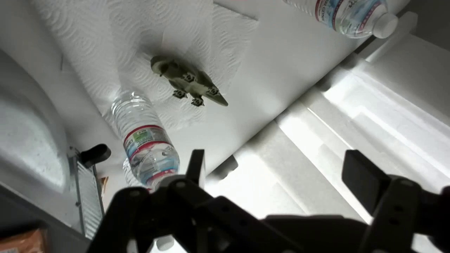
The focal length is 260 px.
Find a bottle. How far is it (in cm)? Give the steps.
Pixel: (150, 151)
Opposite edges: (124, 148), (163, 128)
Size in the image = √((163 - 124)² + (148 - 128)²) = 44 px
Physical size ≈ 6.0 cm
Depth = focal length · physical size / size in the image = 260 · 6.0 / 44 = 35.5 cm
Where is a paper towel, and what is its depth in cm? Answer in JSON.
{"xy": [111, 32], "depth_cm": 33.8}
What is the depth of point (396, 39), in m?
0.609
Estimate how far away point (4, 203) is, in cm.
20.7
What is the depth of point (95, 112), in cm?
41.8
